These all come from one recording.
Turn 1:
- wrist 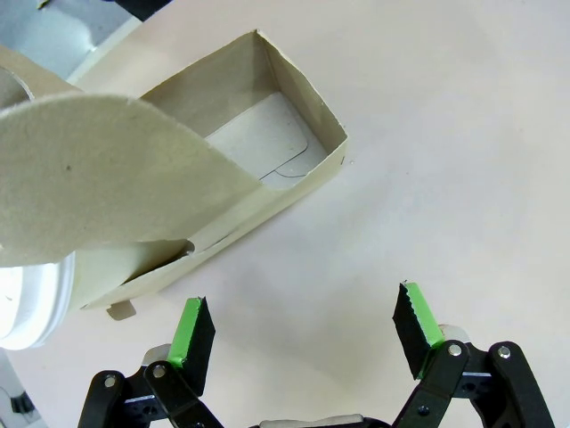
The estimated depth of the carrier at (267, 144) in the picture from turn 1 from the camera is 9.7 inches.
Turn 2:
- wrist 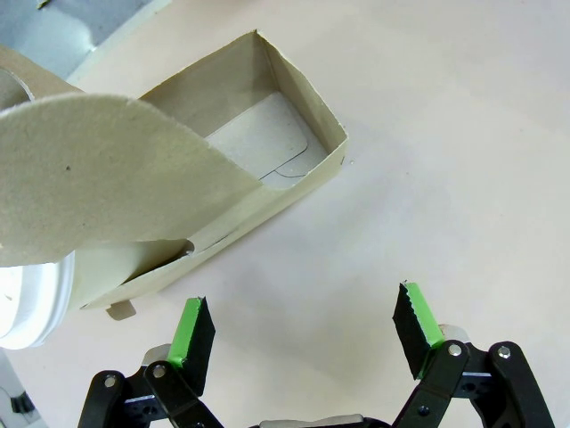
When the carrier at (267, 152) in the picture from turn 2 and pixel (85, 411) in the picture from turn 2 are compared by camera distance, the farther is the carrier at (267, 152) in the picture from turn 2.
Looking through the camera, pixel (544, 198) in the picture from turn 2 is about 8.3 inches away.
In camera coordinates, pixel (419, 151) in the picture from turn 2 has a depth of 9.1 inches.
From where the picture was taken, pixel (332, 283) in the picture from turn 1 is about 9.2 inches away.
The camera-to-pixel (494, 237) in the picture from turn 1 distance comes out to 8.6 inches.
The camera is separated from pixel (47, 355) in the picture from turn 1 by 10.6 inches.
